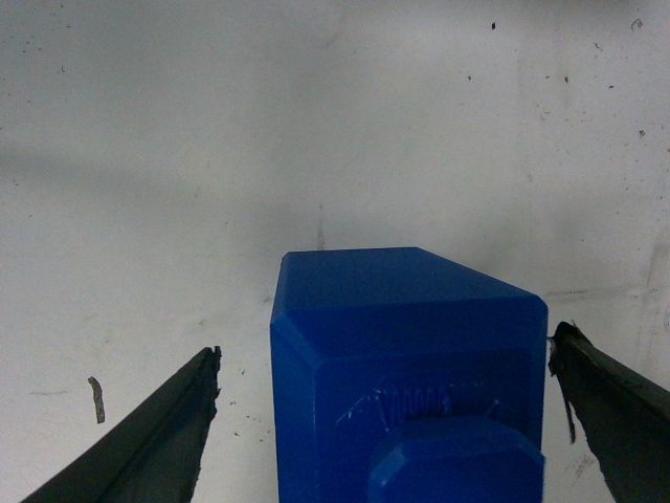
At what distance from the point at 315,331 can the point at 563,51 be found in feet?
0.417

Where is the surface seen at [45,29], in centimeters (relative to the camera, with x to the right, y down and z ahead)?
(-8.1, -6.3, 11.5)

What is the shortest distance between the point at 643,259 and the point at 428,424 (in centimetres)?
12.8

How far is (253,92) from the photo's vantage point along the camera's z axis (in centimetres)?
12.3

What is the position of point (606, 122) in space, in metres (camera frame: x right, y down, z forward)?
(0.090, -0.045, 0.138)

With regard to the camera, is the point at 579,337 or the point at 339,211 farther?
the point at 339,211

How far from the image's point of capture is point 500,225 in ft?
0.451

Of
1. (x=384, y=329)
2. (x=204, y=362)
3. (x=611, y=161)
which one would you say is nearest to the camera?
(x=384, y=329)

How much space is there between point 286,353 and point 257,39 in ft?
0.313

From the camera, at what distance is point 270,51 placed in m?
0.122

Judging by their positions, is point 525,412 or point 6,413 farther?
point 6,413

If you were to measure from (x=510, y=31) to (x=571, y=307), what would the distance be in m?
0.094

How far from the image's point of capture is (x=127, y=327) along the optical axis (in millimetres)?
128

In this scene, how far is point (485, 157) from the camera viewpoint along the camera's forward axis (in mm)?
134

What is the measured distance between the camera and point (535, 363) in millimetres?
69

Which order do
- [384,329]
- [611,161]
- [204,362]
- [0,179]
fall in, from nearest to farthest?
1. [384,329]
2. [204,362]
3. [0,179]
4. [611,161]

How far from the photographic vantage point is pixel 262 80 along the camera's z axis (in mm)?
123

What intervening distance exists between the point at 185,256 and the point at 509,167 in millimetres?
107

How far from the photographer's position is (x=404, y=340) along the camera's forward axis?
0.220 ft

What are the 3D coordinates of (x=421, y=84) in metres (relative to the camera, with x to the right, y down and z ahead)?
(0.027, -0.053, 0.128)

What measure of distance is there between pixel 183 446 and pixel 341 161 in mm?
88

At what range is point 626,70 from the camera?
0.446ft

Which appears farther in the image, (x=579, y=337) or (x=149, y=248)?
(x=149, y=248)
